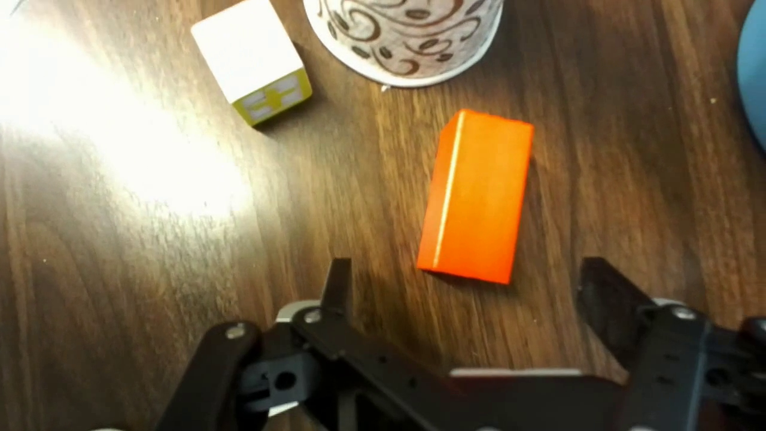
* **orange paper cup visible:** N.
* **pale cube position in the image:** (257, 60)
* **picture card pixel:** Picture card not found.
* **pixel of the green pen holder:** Not found.
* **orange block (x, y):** (479, 197)
